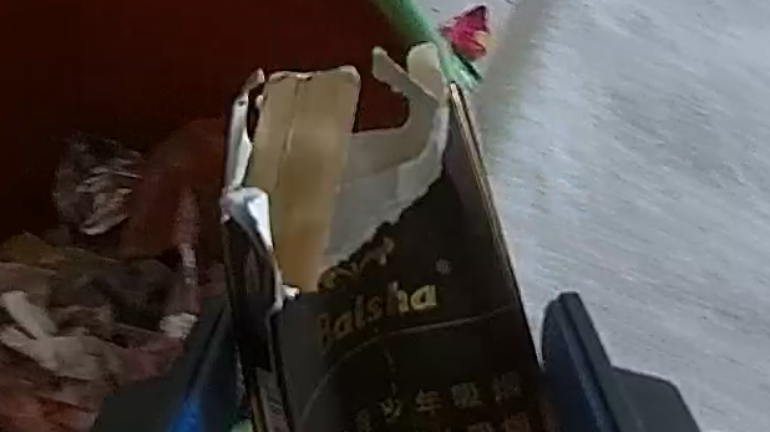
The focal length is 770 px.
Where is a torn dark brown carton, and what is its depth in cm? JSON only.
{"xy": [390, 370], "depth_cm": 12.0}
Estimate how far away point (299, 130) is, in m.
0.127
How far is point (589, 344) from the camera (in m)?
0.103
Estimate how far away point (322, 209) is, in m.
0.119
